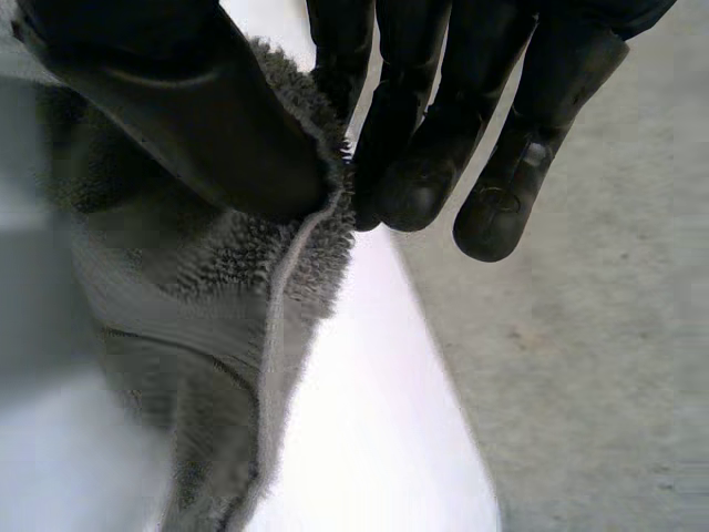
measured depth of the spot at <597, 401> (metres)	0.55
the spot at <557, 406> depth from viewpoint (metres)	0.57
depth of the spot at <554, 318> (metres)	0.56
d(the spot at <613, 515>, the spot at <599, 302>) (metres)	0.29
